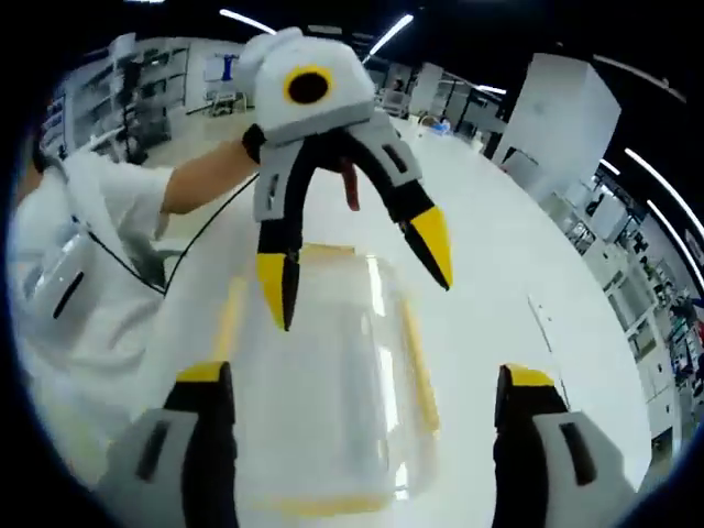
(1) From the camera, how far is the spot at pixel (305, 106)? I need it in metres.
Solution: 0.113 m
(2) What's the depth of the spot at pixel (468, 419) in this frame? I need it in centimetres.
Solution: 18.1 cm
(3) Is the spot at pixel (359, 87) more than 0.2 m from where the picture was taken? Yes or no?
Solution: no
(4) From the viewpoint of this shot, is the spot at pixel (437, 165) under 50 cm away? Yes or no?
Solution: no
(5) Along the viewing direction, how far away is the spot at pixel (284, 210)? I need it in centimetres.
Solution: 13.9 cm
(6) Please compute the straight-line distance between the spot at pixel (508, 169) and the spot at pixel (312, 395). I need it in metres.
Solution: 2.226 m
